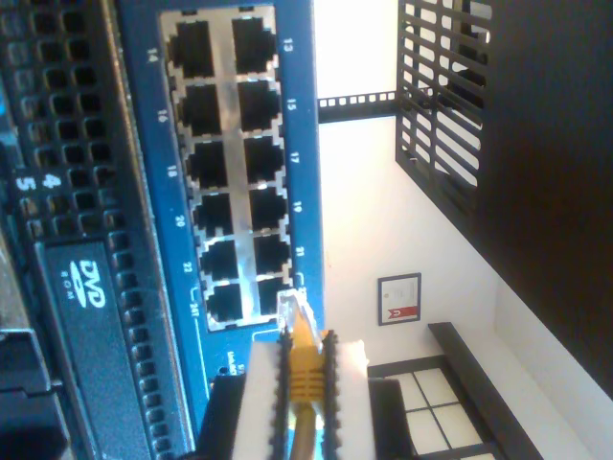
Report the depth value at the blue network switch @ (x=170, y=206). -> approximately 14.8 centimeters
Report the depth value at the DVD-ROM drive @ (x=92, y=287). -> approximately 14.3 centimeters
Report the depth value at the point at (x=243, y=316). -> approximately 16.9 centimeters
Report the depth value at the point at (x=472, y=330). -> approximately 351.2 centimeters
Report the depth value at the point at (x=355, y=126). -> approximately 271.4 centimeters
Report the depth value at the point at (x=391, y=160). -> approximately 283.8 centimeters
